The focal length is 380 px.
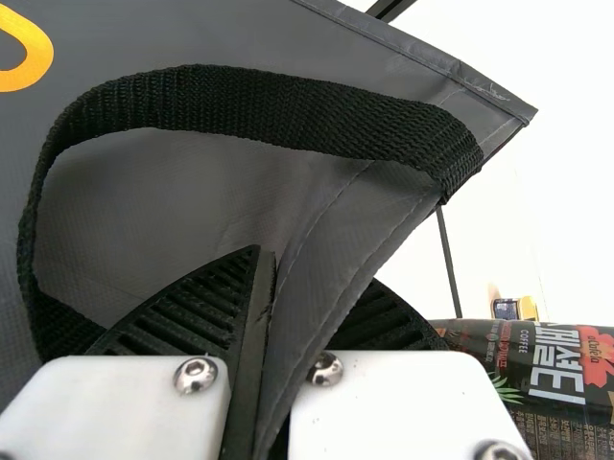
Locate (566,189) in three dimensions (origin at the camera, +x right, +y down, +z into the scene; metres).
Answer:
(0.483, -0.065, 0.689)

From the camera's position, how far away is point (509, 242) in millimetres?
691

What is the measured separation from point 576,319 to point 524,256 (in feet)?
0.47

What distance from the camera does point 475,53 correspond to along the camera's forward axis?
0.52 metres

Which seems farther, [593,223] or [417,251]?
[593,223]

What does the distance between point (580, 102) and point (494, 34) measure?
0.30 meters

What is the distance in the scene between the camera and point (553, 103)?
0.70m

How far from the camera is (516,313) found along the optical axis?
1.921 ft

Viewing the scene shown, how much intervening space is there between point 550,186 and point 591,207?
8.0 centimetres

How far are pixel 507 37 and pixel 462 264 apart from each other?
32.7 cm

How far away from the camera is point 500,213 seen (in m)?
0.69

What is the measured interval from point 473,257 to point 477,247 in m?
0.02

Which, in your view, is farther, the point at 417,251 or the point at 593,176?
the point at 593,176

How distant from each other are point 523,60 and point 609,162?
0.25m

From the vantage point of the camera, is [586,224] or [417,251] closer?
[417,251]

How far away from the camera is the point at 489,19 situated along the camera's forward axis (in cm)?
46.0

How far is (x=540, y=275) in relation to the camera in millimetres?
736

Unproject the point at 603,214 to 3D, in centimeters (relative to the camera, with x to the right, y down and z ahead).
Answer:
(51.5, -1.7, 64.2)

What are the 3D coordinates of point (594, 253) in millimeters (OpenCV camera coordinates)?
(509, 52, 656)

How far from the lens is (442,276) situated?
547 millimetres

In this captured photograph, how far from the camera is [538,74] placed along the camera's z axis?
0.61 metres
